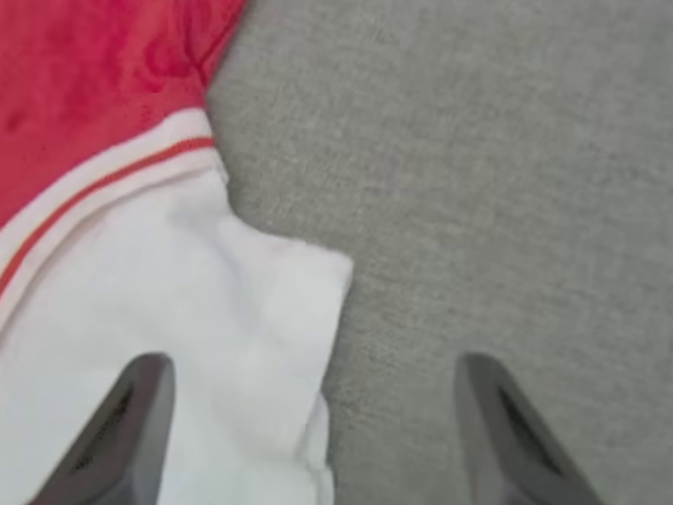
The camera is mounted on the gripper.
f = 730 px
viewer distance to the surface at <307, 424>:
0.164 m.
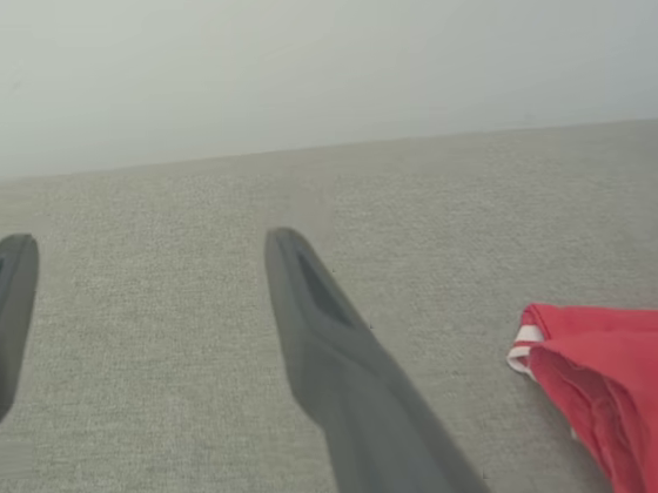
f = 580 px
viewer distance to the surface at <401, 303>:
0.314 m.
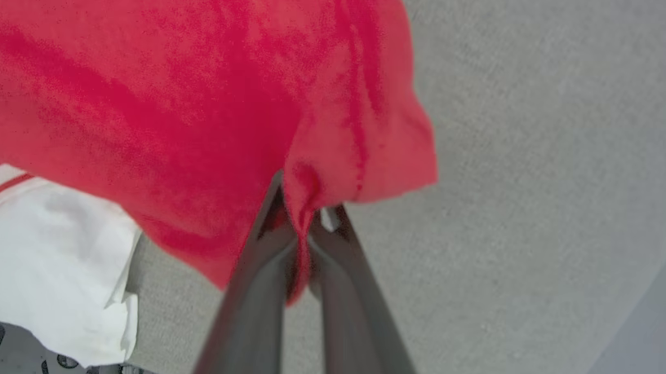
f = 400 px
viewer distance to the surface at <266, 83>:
0.184 m.
